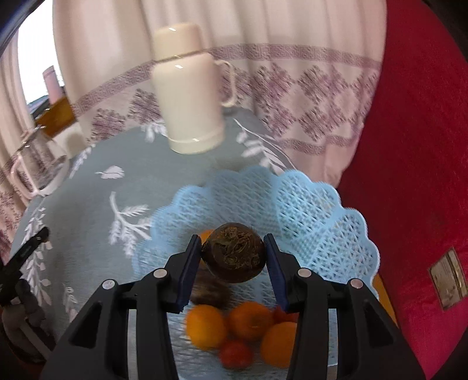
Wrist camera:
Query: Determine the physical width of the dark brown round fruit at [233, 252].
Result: About 0.039 metres
